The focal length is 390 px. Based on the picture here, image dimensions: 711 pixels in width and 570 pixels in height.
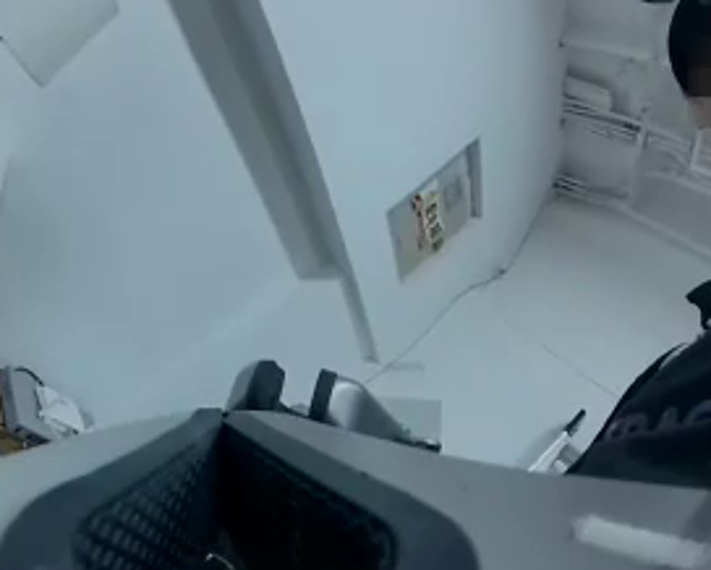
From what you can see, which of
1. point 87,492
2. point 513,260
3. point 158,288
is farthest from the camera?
point 513,260

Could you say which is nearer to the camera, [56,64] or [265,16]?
[56,64]

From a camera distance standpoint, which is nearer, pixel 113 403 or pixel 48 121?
pixel 48 121

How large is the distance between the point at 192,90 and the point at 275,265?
2.240 feet

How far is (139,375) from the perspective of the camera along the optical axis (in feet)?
4.06

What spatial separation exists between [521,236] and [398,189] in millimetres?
1250

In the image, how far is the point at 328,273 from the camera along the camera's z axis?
154.3cm

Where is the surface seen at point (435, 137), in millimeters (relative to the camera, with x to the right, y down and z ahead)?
(304, -516, 1410)

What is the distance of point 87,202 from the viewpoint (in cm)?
82.9

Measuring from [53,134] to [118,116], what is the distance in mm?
169

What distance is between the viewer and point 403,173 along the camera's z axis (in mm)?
1389

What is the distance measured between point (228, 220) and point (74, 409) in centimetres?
78.0

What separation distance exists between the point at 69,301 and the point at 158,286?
0.907 ft

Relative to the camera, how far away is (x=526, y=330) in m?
2.08

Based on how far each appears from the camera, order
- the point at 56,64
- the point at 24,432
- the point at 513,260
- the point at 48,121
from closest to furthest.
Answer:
the point at 56,64 < the point at 48,121 < the point at 24,432 < the point at 513,260

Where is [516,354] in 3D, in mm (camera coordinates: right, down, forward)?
(784, 341, 2012)

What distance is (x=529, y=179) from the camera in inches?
83.85

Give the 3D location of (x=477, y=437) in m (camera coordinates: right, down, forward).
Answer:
(0.545, 0.663, 1.788)

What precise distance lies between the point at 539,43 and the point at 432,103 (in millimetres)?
810

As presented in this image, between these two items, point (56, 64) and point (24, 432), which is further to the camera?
point (24, 432)

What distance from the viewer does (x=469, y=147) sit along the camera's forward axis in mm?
1628

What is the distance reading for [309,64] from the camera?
91.4cm

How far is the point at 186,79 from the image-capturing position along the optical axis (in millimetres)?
840
